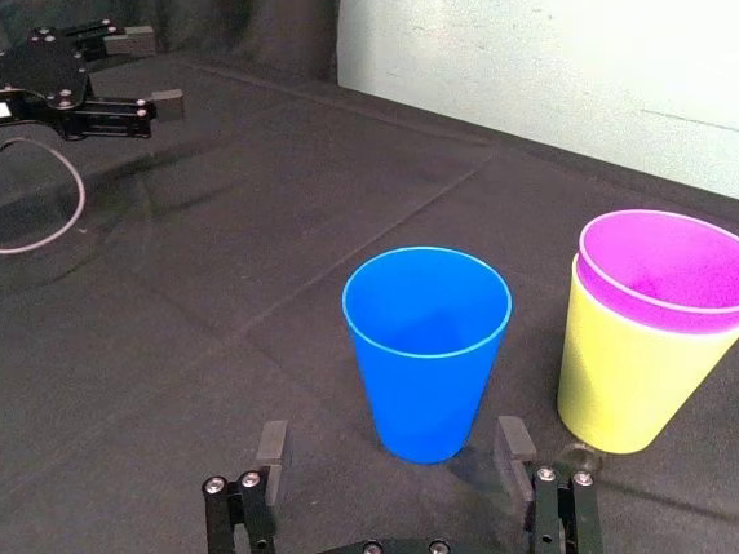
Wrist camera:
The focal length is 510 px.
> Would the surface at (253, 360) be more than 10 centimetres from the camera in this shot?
yes
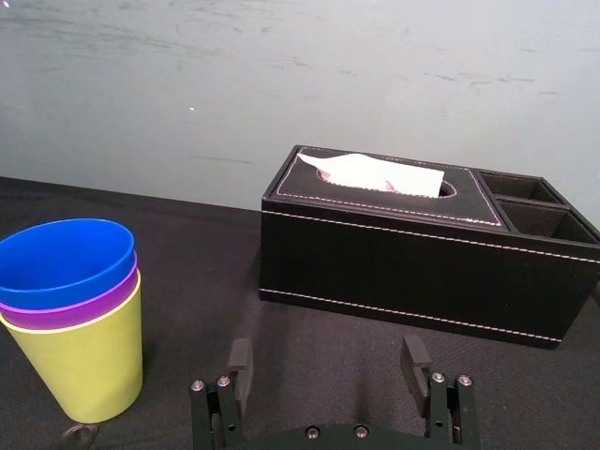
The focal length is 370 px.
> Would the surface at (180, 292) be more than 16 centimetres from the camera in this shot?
yes
